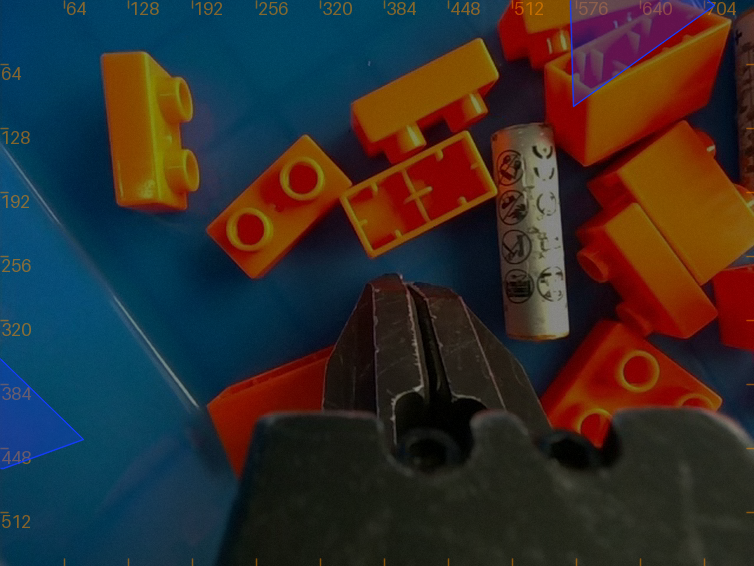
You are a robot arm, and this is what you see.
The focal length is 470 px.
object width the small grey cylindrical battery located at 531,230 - 0.5 inches.
